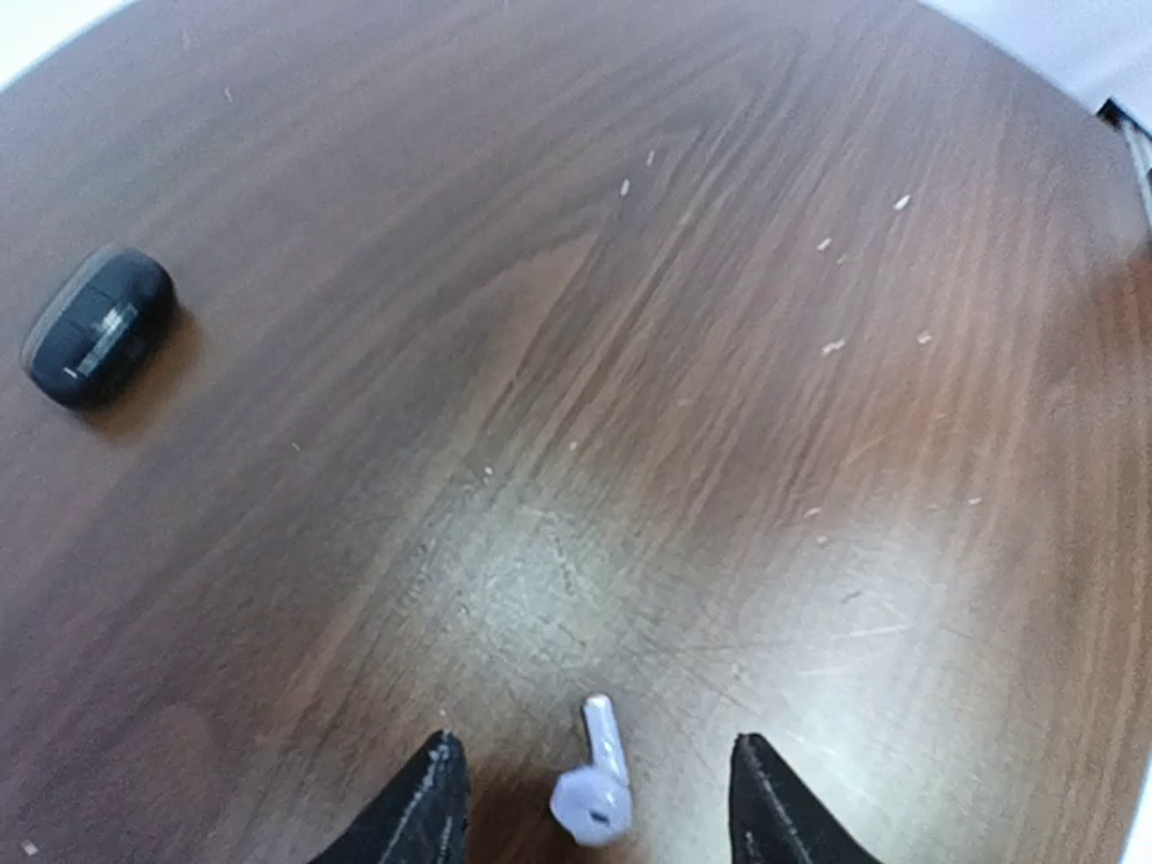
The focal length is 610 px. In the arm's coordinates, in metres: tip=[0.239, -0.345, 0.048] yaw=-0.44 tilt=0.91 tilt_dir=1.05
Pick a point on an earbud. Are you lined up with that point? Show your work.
Earbud: pixel (589, 796)
Where the gripper would land, going straight down: (582, 760)
Offset right in the picture: about 0.001 m
Offset up in the picture: about -0.009 m
Picture right, in the arm's axes = (cos(yaw), sin(yaw)) = (cos(-0.44), sin(-0.44)) = (0.905, -0.426)
Picture up, in the arm's axes = (-sin(yaw), cos(yaw)) = (0.426, 0.905)
Move = offset right * picture right + offset up * picture up = 0.001 * (0.905, -0.426) + (-0.009) * (0.426, 0.905) = (-0.003, -0.009) m
Target = tip + move = (0.239, -0.345) + (-0.003, -0.009) = (0.236, -0.354) m
Length of the move = sqrt((-0.003)^2 + (-0.009)^2) = 0.009 m
Lined up (within 0.02 m)? 0.009 < 0.02, so yes
